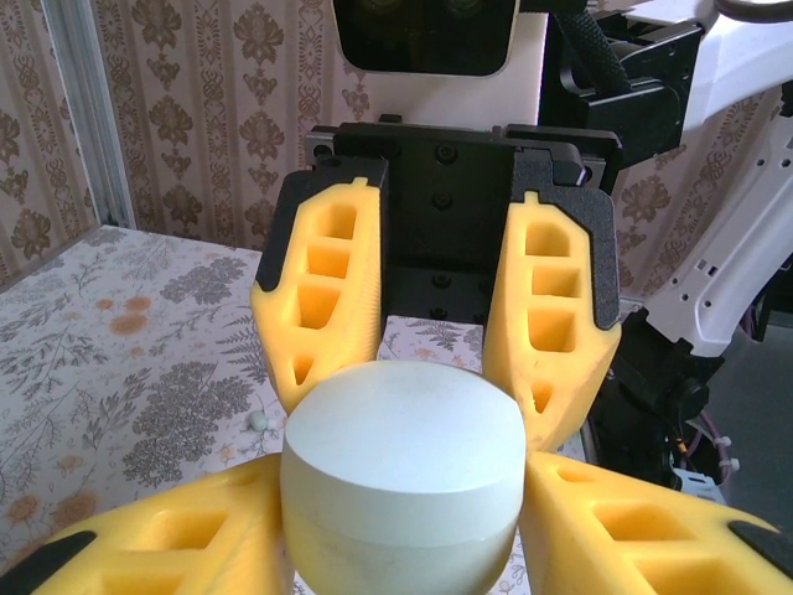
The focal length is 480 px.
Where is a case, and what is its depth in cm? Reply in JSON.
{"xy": [403, 434], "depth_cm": 7.6}
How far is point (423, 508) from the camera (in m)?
0.066
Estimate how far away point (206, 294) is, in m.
0.637
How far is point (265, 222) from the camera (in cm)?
78.9
